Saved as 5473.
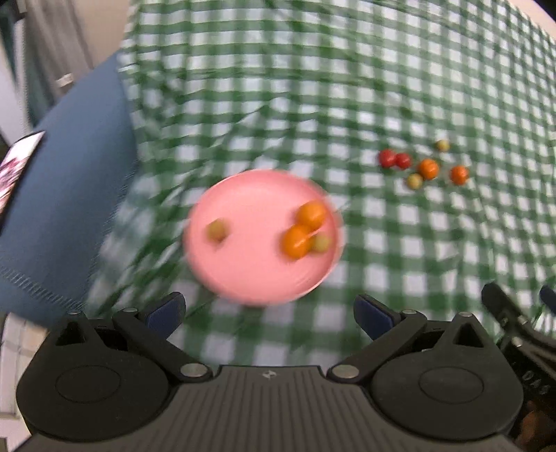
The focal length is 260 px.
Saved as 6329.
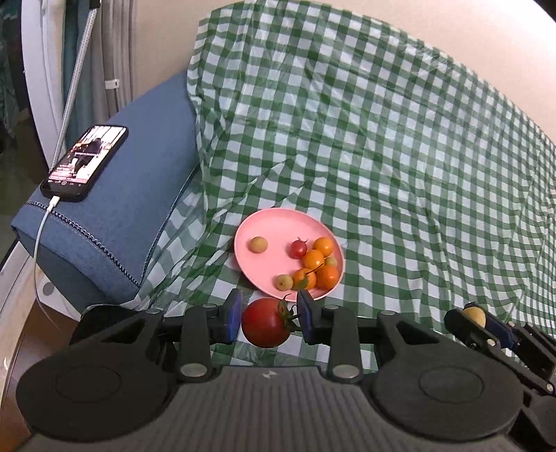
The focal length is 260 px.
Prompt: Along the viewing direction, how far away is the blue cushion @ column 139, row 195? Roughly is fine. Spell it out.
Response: thirty-two centimetres

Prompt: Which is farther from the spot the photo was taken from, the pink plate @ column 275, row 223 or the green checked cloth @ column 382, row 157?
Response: the green checked cloth

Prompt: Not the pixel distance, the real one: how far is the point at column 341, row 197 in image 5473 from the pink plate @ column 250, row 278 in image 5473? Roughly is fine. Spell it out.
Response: nineteen centimetres

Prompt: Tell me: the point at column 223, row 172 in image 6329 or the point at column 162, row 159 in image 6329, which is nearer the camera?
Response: the point at column 162, row 159 in image 6329

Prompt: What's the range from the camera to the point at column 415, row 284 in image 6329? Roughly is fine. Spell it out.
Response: forty-eight centimetres

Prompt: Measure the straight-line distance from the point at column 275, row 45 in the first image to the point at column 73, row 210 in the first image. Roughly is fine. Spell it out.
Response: forty-nine centimetres

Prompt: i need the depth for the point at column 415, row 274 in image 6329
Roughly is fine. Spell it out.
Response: fifty centimetres

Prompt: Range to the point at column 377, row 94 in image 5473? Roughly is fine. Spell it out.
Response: forty-seven centimetres

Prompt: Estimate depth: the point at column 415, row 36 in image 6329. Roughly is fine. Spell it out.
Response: fifty-nine centimetres

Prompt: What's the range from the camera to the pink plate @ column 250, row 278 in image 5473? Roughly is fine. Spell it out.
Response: thirty-two centimetres

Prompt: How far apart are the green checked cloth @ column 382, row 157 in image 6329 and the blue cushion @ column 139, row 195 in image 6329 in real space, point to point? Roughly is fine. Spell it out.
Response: sixty-two centimetres

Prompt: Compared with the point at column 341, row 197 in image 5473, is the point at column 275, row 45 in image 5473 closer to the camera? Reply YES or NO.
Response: NO

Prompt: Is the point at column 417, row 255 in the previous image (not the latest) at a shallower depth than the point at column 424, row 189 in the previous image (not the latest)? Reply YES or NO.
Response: YES

